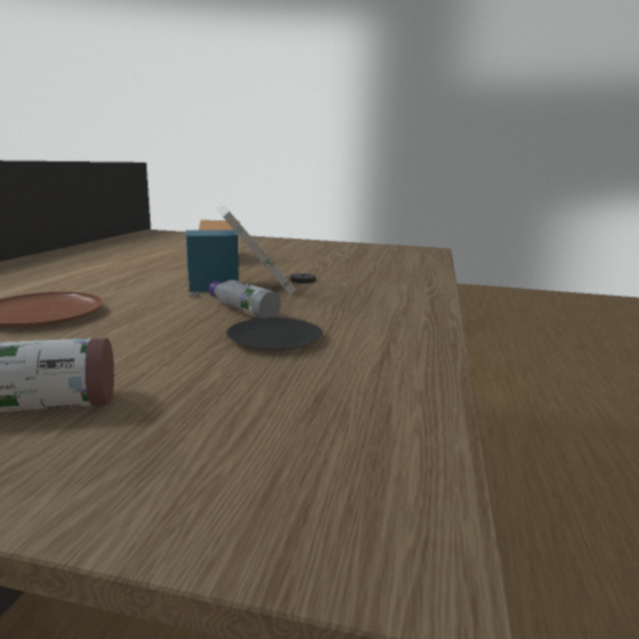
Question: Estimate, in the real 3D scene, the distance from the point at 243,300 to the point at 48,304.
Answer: About 0.345 m.

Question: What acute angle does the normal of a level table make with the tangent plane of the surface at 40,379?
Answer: About 15°.

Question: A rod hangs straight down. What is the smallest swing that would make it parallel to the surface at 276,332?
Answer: About 89°.

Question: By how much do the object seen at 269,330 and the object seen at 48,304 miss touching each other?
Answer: About 0.234 m.

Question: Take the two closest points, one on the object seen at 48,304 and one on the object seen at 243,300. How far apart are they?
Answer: About 0.178 m.

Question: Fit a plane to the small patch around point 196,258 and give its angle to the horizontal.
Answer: About 90°.

